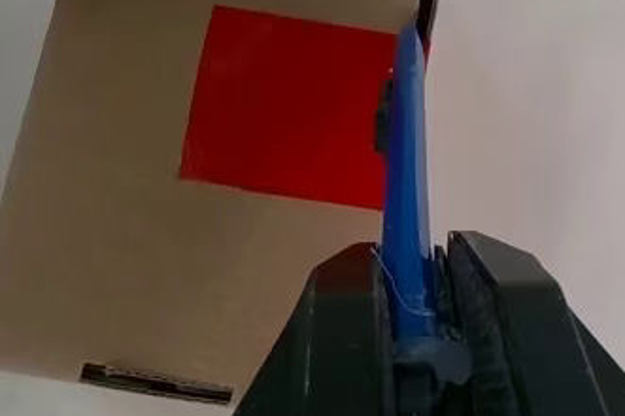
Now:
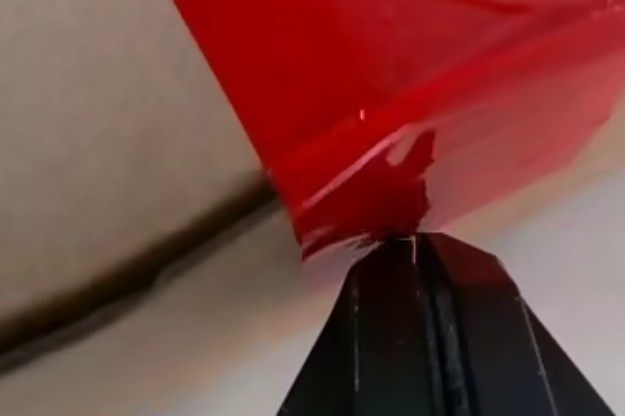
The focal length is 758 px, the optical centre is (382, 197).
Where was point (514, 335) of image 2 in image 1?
on the gripper
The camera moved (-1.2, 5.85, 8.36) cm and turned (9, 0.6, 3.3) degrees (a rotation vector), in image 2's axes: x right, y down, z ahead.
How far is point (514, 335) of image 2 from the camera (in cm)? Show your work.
In image 1: it moves with the camera, so can't triangulate
Estimated depth ≈ 7.0 cm
